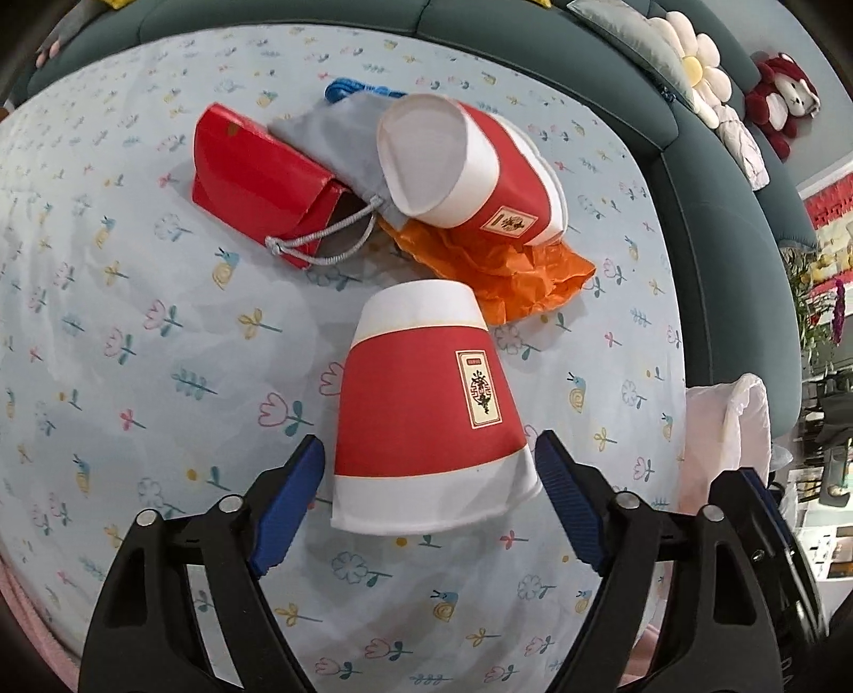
true width of the inverted paper cup: 2.6 in.
the tablecloth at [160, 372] distance from the inverted paper cup at [427, 411]: 4.8 in.
